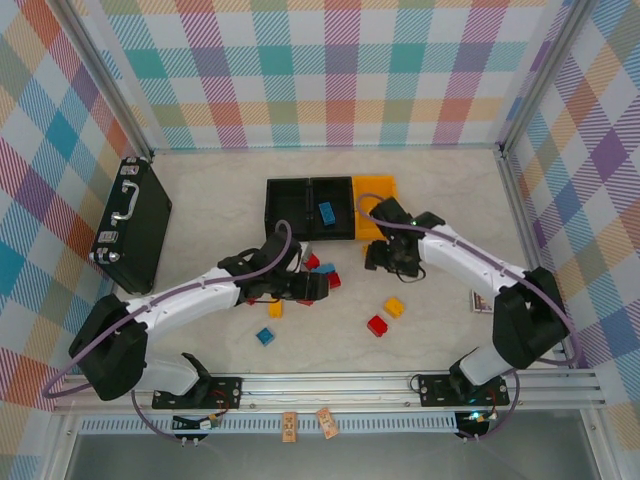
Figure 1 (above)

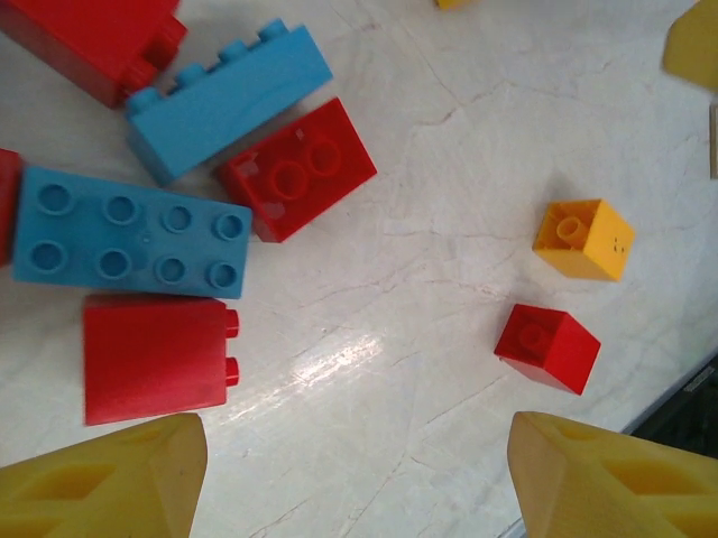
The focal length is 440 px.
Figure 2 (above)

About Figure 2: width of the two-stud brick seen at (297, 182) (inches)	1.3
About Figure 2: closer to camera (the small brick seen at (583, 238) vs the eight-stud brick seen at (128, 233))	eight-stud brick
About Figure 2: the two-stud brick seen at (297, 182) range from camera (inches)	6.1
